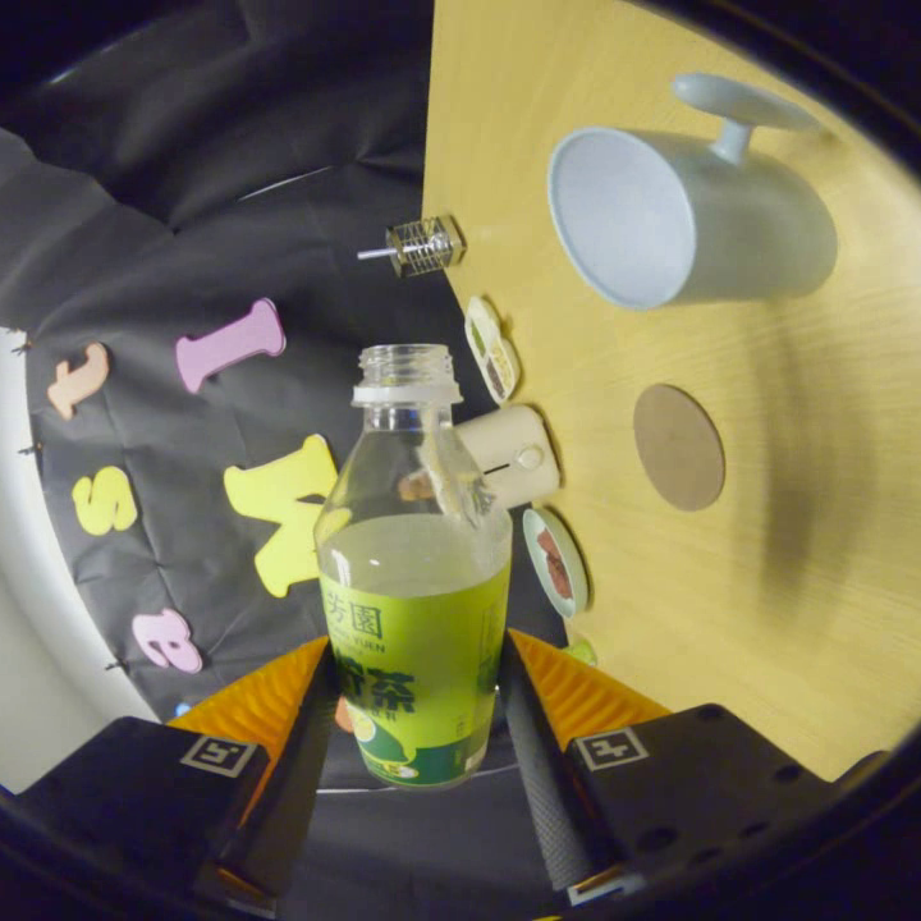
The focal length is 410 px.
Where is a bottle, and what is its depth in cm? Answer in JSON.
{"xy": [412, 532], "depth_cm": 10.5}
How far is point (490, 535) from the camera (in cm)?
11.2
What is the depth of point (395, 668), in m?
0.105
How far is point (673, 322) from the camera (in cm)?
20.6
